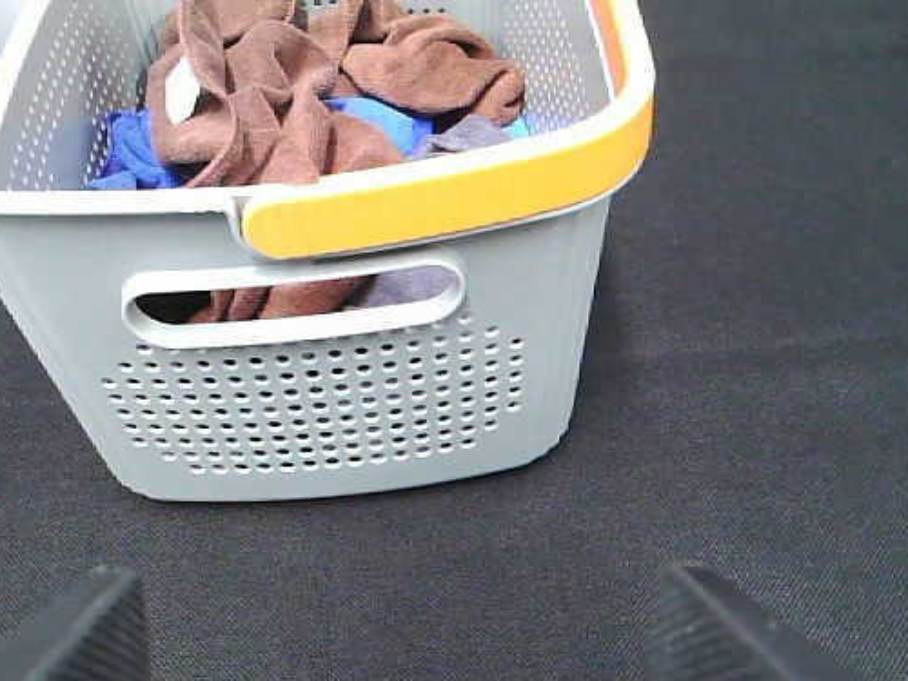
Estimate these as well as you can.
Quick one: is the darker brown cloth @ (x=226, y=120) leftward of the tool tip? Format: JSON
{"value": true}
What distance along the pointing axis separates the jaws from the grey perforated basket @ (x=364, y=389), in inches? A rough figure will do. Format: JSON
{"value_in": 9}
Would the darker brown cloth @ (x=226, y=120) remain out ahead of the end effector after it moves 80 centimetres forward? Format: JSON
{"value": false}
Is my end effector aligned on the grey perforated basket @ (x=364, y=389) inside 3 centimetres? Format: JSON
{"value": false}
